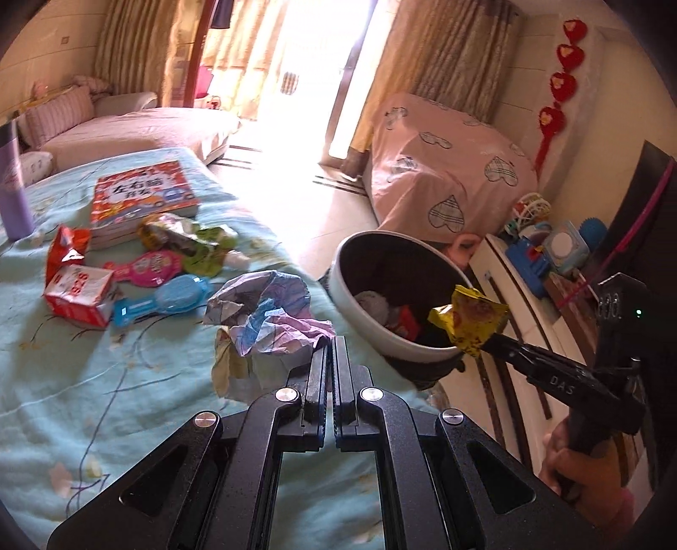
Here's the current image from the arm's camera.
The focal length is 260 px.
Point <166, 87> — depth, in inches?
57.7 inches

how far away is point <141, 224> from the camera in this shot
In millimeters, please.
235 millimeters

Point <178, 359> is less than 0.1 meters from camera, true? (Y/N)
N

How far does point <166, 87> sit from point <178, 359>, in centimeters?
246.5 centimeters

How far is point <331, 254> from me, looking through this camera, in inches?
47.2 inches

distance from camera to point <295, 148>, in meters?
2.380 meters

